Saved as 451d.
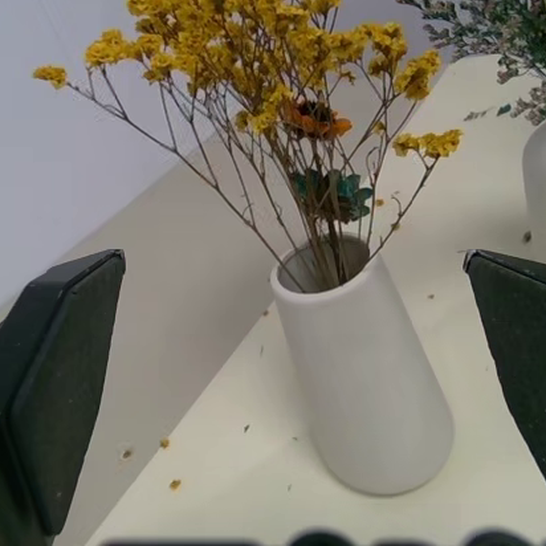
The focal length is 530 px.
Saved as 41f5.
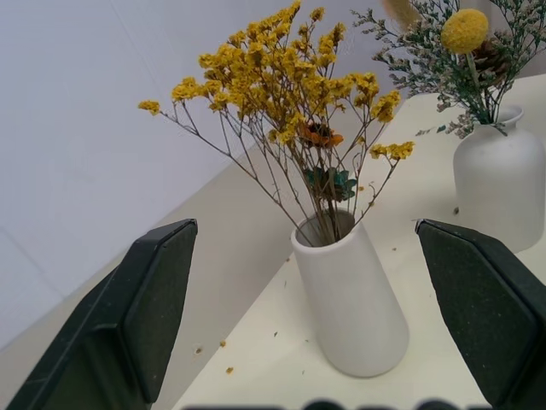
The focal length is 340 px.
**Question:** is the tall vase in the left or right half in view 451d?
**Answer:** Right

